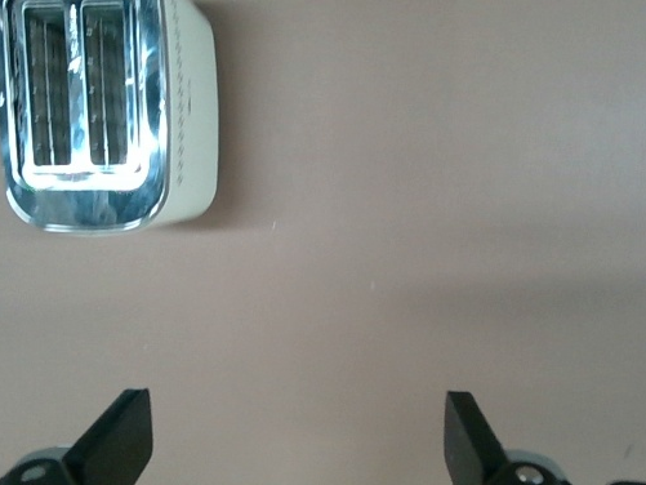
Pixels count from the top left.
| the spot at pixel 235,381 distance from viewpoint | 63.1 centimeters. |
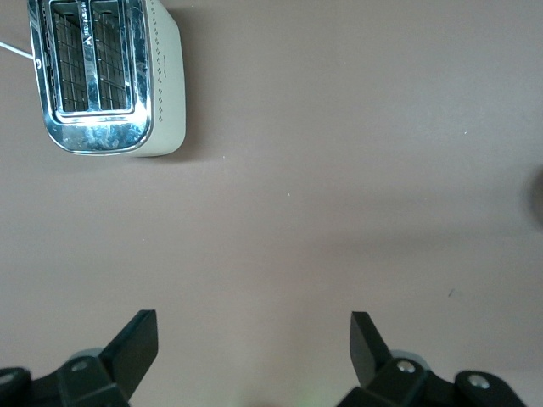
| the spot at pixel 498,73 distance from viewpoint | 58.1 centimeters. |
